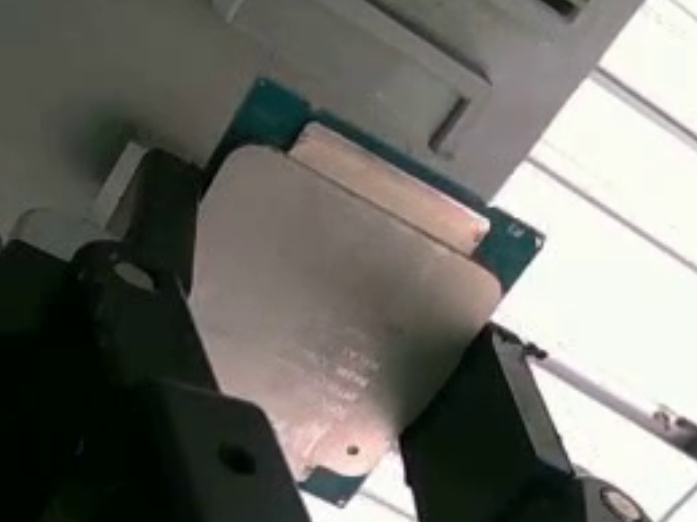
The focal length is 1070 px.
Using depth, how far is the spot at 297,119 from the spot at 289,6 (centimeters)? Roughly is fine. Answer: 8
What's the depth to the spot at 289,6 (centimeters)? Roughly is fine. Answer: 21
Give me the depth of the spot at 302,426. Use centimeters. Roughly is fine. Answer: 15
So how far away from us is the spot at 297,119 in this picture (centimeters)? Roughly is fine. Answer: 13
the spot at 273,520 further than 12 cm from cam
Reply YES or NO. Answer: NO
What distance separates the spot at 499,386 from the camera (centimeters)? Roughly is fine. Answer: 14
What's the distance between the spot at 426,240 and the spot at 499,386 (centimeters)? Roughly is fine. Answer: 2
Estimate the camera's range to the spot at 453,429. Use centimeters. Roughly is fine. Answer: 14
